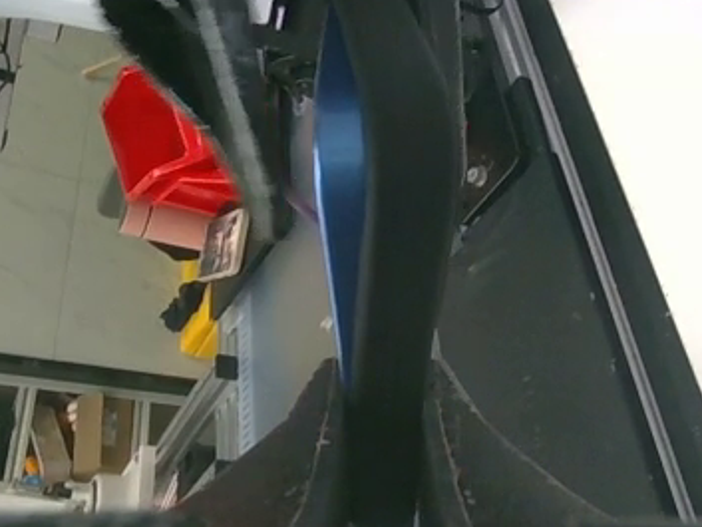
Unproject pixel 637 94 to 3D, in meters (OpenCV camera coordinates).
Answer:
(0.144, -0.085, 0.382)

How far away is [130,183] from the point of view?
37.25 inches

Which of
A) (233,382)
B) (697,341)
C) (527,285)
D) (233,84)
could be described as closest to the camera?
(233,84)

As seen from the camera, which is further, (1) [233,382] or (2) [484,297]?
(1) [233,382]

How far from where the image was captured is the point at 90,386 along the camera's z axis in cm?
276.6

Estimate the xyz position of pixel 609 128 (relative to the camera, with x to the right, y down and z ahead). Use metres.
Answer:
(0.135, -0.070, 0.397)

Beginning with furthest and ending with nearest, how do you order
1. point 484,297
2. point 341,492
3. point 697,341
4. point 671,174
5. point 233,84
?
point 484,297
point 671,174
point 697,341
point 233,84
point 341,492

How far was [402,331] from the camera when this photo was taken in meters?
0.11

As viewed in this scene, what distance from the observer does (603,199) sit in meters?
0.39

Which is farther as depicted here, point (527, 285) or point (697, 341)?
point (527, 285)

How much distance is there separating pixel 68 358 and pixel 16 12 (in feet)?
8.18

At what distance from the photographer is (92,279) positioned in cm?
293.2

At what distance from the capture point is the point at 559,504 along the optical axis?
79 millimetres

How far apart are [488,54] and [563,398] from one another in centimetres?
23.8

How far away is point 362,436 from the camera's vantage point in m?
0.12

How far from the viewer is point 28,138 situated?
3.11 metres

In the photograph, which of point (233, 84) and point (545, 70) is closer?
point (233, 84)

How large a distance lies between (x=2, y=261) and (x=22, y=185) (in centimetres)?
33.6

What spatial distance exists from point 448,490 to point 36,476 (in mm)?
2754

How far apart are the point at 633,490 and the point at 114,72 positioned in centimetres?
346.4

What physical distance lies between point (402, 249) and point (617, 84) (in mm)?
338

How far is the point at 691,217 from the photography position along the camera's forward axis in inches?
13.20

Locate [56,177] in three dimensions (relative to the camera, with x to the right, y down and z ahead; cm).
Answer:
(-113.6, -33.0, 307.3)
